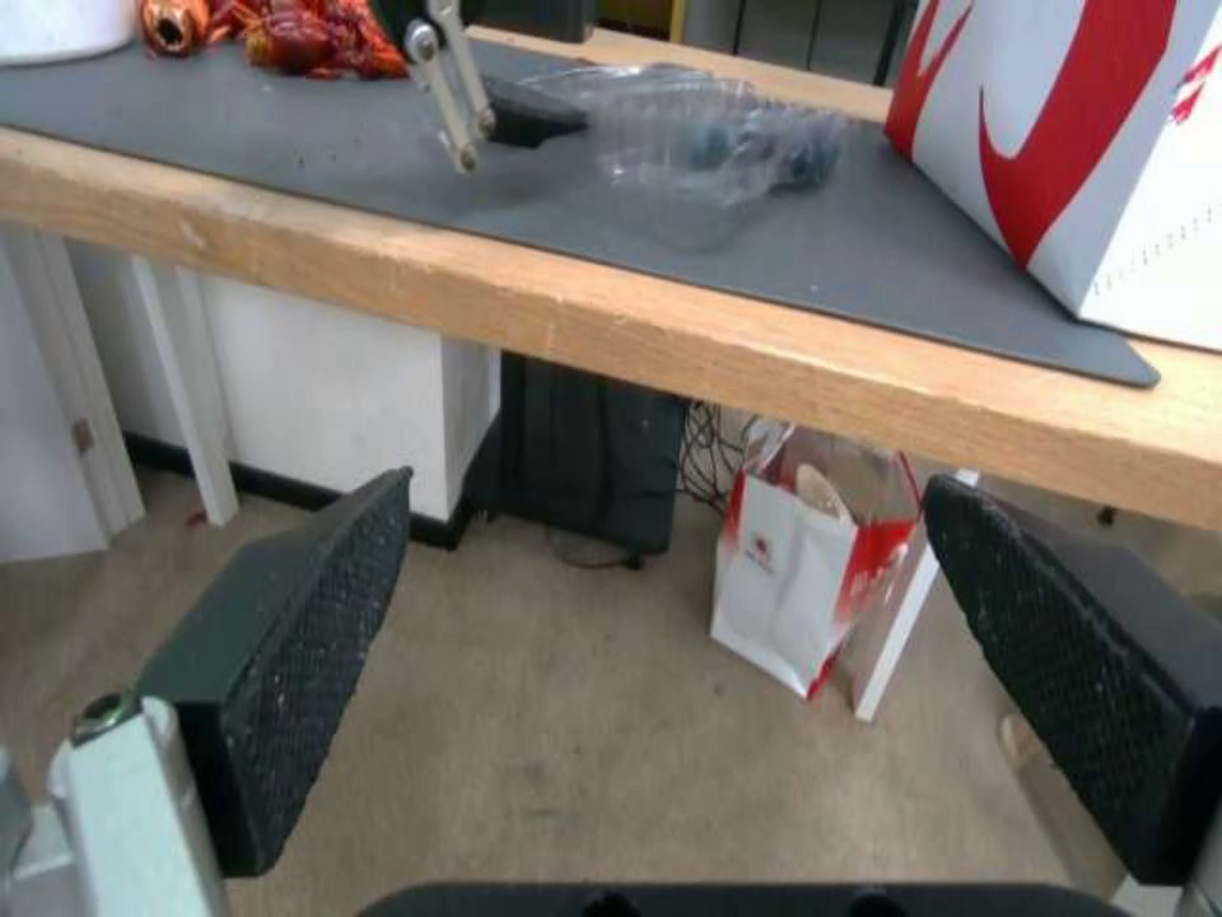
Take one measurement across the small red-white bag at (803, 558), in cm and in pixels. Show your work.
Actual span ≈ 30.5 cm
Opposite edges: (722, 532), (890, 587)
Span in the image = √((890 - 722)² + (587 - 532)²) = 177 px
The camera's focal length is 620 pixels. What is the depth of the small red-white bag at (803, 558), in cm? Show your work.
Distance from the camera = focal length · actual span / span in the image = 620 · 30.5 / 177 = 106.8 cm
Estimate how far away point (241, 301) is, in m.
1.143
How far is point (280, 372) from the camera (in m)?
1.198
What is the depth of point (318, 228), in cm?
25.6
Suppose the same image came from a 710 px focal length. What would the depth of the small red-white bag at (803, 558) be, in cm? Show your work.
Distance from the camera = focal length · actual span / span in the image = 710 · 30.5 / 177 = 122.3 cm
